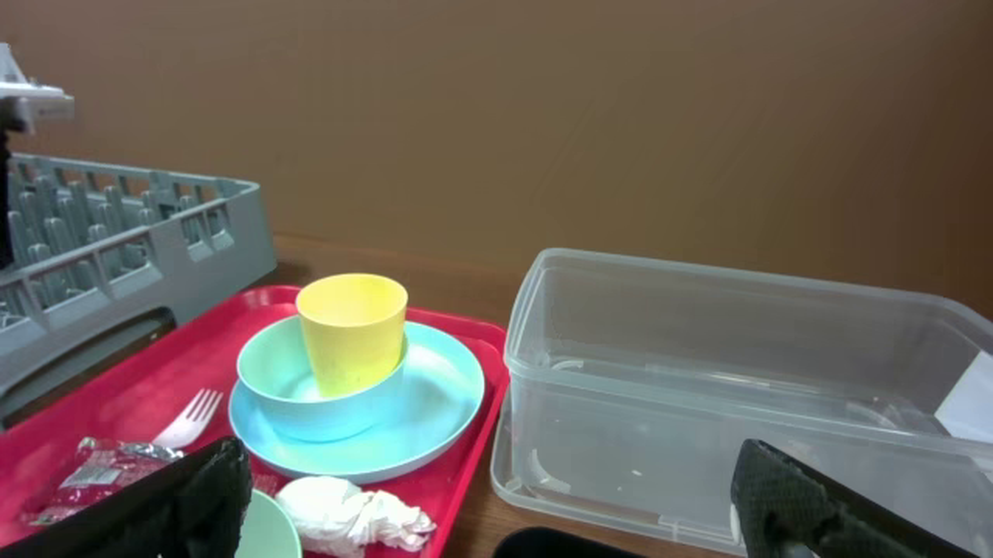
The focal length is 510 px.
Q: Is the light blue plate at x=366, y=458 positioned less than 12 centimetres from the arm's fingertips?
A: No
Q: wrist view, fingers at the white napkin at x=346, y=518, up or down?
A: Down
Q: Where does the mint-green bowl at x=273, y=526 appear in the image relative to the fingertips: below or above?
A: Below
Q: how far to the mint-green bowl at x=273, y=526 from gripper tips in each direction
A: Left by 10.5 centimetres, down by 13.7 centimetres, forward by 9.6 centimetres
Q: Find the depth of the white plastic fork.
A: About 34.2 centimetres
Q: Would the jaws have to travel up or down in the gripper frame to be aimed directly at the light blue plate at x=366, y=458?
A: Down
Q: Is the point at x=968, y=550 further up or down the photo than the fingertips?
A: Down
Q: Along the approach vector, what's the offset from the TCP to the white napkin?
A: About 11.5 centimetres
